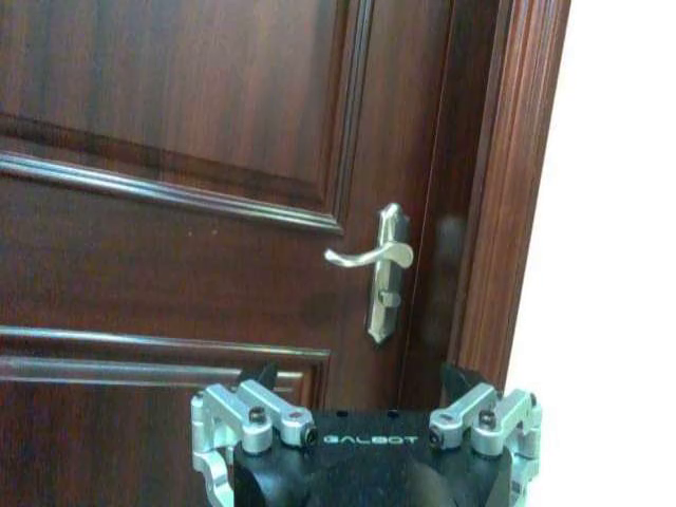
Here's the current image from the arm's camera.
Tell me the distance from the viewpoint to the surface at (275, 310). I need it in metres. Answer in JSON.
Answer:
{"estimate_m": 0.443}
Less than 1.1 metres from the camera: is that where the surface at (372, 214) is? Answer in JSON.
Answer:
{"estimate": true}
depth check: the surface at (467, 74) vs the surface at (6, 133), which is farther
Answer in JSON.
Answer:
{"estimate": "surface at (467, 74)"}
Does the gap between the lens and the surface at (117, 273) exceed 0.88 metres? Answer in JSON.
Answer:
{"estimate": false}
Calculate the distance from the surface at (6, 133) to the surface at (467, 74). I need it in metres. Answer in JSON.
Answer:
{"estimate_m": 0.505}
